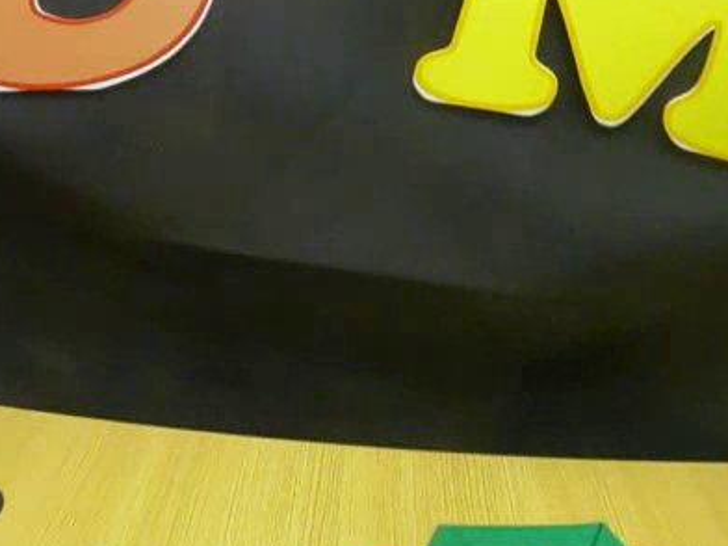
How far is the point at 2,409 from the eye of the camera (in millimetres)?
521

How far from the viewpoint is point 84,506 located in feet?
1.371

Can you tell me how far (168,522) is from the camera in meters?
0.412

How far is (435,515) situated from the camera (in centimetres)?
44.2

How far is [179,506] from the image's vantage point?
1.413ft

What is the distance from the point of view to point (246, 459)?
1.614ft

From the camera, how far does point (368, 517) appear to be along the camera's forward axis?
17.17 inches

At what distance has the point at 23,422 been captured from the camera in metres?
0.508

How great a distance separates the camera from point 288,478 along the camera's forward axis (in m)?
0.475
